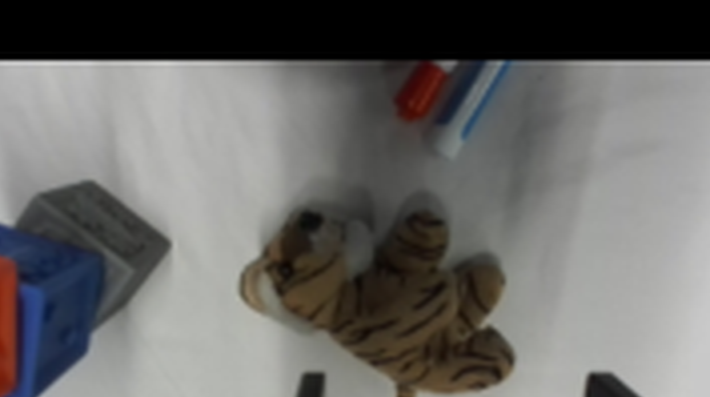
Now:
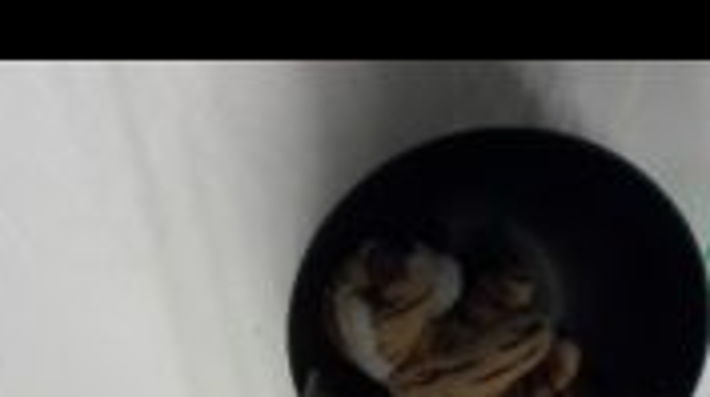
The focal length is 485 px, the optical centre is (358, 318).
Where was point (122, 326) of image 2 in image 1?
out of view
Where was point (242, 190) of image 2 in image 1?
out of view
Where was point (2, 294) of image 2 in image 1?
out of view
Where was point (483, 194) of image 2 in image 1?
out of view
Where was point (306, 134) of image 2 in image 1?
out of view
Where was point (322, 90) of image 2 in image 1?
out of view
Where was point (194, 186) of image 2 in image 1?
out of view
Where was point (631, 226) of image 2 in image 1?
out of view
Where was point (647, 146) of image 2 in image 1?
out of view
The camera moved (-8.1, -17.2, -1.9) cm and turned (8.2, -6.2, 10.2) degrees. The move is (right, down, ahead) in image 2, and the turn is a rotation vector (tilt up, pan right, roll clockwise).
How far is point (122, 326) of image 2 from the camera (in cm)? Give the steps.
In image 1: out of view, so can't triangulate
Depth ≈ 27.7 cm
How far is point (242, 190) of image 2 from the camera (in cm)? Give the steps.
In image 1: out of view, so can't triangulate
Depth ≈ 25.5 cm
